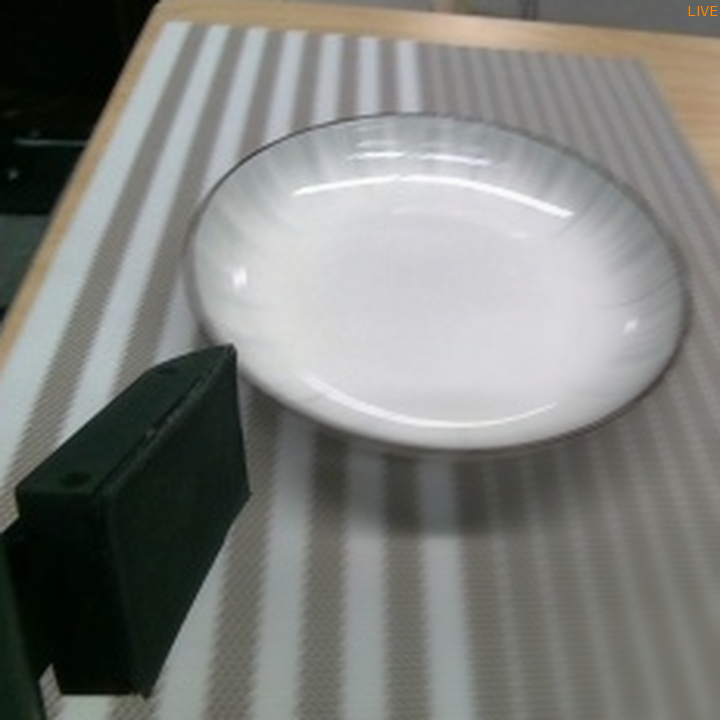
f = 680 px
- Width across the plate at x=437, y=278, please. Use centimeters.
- 17.4 centimetres.
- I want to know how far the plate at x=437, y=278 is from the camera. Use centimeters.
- 27.3 centimetres.
